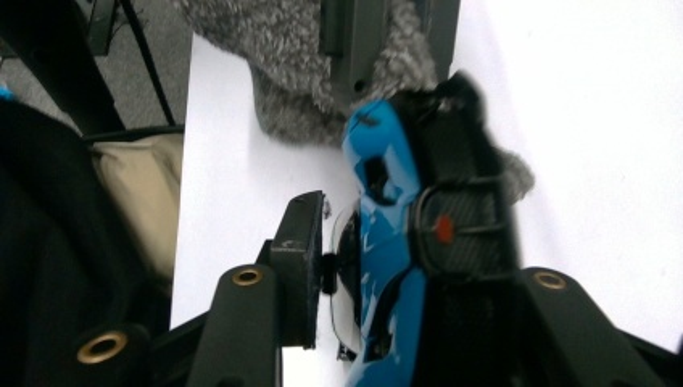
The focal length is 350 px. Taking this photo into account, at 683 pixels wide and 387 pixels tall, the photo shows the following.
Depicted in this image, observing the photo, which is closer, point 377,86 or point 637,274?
point 377,86

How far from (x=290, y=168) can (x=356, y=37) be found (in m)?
0.142

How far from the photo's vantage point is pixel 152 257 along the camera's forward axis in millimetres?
297

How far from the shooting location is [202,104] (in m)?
0.233

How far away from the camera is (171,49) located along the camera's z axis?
43.24 inches

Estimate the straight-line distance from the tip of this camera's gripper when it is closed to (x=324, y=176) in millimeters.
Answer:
107

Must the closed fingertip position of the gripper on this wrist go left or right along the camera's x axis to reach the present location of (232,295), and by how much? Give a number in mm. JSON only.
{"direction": "left", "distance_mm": 29}

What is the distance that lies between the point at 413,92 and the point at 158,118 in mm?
1084

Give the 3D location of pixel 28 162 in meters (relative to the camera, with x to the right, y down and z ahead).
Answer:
(-0.246, -0.025, 0.274)

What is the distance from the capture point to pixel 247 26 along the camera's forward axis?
0.445ft

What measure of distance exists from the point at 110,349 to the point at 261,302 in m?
0.025

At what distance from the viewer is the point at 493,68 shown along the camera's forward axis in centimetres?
25.5

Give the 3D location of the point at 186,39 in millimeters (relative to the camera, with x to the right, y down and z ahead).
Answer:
(-496, -493, 1115)

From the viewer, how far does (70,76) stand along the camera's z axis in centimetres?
39.0

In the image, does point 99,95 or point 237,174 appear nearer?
point 237,174

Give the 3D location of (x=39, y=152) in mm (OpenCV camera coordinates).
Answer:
(-243, -33, 280)

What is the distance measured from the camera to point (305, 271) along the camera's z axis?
0.247ft

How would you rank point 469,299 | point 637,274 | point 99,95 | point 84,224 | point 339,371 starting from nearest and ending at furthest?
point 469,299 < point 339,371 < point 637,274 < point 84,224 < point 99,95

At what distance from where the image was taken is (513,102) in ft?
0.801

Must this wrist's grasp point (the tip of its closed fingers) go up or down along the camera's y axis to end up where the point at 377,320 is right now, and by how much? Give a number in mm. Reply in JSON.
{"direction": "down", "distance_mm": 25}

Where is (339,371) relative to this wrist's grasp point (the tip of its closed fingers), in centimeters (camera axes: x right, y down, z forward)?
(-1.0, 8.4, 6.4)

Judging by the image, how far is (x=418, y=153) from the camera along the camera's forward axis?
0.077m

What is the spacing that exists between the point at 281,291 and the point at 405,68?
5.9 cm

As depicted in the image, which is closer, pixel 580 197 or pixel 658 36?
pixel 580 197

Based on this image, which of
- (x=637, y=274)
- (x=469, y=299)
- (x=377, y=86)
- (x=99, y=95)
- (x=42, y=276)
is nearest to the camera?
(x=469, y=299)

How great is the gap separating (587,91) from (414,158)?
0.247m

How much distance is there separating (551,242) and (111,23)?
4.473ft
